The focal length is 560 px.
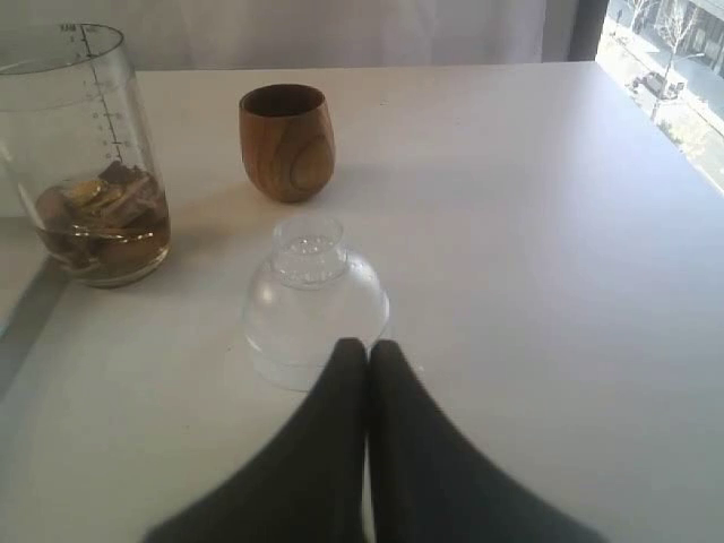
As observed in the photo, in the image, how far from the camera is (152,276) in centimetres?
39.7

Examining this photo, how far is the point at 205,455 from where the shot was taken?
0.935 ft

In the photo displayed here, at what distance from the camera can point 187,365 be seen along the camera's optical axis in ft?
1.086

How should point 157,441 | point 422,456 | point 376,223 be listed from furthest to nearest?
point 376,223 > point 157,441 > point 422,456

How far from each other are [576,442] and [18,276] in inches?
14.48

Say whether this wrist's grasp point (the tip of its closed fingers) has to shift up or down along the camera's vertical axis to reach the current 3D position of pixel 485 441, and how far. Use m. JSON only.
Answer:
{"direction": "down", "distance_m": 0.060}

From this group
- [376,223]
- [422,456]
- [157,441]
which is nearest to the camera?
[422,456]

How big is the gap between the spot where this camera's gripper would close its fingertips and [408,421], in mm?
37

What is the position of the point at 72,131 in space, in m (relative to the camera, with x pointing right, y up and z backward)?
(-0.160, 0.069, -0.306)

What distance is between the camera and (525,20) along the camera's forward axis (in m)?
0.700

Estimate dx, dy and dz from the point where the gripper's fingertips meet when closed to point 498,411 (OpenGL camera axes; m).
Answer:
(0.069, -0.049, -0.182)

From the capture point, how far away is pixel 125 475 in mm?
278

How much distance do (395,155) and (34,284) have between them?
311mm

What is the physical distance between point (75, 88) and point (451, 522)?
30.6 centimetres

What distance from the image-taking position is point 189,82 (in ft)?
2.241

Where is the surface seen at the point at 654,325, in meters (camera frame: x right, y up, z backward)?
(0.177, -0.041, -0.348)

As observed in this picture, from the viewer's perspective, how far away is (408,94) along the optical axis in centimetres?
63.1

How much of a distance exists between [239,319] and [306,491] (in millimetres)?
304

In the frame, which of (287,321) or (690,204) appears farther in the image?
(690,204)

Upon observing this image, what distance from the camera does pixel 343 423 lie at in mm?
84

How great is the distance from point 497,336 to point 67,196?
0.270 metres

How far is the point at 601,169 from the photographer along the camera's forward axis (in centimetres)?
49.2

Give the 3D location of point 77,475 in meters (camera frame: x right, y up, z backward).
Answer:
(-0.142, -0.107, -0.278)

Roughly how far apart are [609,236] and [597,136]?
0.164m

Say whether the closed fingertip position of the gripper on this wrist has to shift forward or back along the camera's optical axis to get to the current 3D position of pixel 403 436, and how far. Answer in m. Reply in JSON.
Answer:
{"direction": "back", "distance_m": 0.039}

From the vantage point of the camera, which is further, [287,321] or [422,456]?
[287,321]

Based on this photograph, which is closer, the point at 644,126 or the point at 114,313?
the point at 114,313
